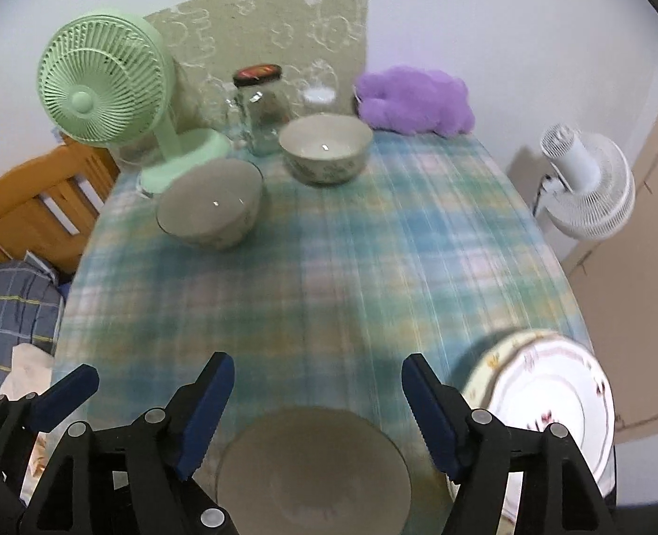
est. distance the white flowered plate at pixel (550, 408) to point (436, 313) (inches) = 6
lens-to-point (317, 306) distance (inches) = 12
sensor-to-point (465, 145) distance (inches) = 18
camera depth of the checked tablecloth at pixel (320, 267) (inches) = 13
